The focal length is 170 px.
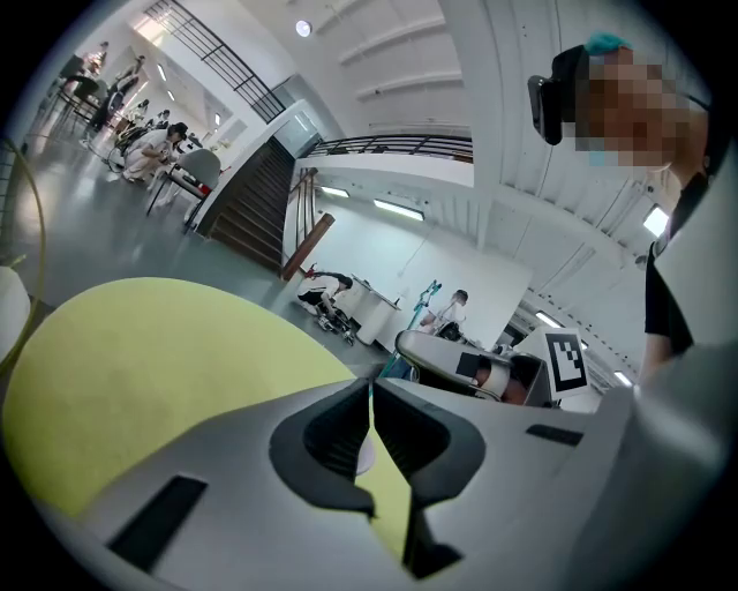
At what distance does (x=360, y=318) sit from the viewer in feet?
9.701

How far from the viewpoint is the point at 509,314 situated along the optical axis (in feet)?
6.840

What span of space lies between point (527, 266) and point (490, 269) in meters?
0.608

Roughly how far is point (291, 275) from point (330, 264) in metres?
1.366

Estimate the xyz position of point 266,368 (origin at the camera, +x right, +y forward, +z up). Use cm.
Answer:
(-18.8, 27.9, -13.6)

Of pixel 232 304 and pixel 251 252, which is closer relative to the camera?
pixel 232 304

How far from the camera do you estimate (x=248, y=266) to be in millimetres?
1846

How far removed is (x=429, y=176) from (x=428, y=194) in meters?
0.658

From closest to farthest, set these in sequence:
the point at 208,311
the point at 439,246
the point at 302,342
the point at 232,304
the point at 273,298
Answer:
1. the point at 208,311
2. the point at 232,304
3. the point at 302,342
4. the point at 273,298
5. the point at 439,246

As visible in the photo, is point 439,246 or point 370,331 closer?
point 370,331

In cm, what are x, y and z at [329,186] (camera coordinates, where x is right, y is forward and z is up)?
(-113.0, 436.9, 306.5)

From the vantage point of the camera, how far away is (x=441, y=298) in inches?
102.15

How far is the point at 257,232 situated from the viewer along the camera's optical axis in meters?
2.281

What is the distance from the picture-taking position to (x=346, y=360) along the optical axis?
158.3 centimetres

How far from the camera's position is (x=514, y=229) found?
6.012 feet

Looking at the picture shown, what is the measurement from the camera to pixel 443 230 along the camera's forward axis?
2.916 meters

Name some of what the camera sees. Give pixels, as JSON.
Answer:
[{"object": "cup", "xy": [363, 456]}]

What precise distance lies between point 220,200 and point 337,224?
2999 millimetres
